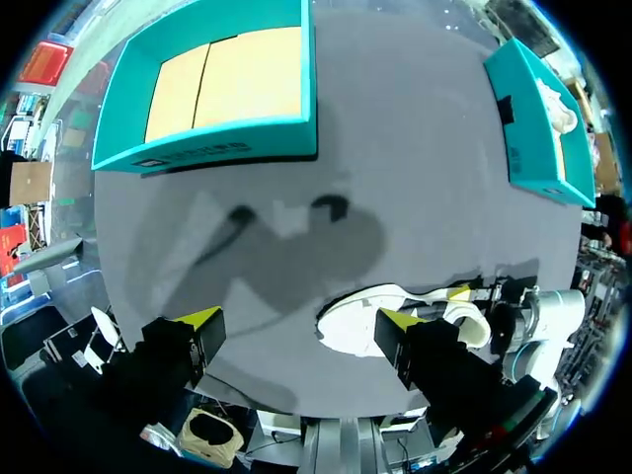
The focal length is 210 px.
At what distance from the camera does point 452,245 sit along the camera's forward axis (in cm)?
30.2

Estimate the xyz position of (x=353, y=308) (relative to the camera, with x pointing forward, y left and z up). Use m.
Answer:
(0.291, -0.065, -0.106)

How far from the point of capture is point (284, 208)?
1.039ft

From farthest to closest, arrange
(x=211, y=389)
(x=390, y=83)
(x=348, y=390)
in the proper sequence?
(x=211, y=389) > (x=348, y=390) > (x=390, y=83)

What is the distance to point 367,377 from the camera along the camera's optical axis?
0.364 meters

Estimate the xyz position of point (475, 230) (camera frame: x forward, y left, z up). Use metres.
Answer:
(0.292, -0.303, 0.010)

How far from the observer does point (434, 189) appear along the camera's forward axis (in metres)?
0.289

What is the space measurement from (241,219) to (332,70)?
295mm

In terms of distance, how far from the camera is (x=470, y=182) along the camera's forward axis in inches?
10.96

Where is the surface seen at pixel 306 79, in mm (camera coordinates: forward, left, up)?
(154, 2, 145)

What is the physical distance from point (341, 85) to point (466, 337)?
0.469 metres

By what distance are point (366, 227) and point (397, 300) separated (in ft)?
0.404

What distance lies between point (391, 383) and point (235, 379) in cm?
36.9

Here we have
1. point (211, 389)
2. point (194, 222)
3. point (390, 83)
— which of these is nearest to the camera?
point (390, 83)

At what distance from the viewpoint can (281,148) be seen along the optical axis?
0.258 metres

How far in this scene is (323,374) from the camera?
0.370 m

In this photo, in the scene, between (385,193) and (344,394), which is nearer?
(385,193)

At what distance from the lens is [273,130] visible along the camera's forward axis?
0.607 feet

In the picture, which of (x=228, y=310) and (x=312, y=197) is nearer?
(x=312, y=197)

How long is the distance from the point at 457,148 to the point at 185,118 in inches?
19.49

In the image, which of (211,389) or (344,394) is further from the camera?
(211,389)

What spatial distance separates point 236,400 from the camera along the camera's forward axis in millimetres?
417

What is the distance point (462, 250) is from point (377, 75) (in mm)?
338
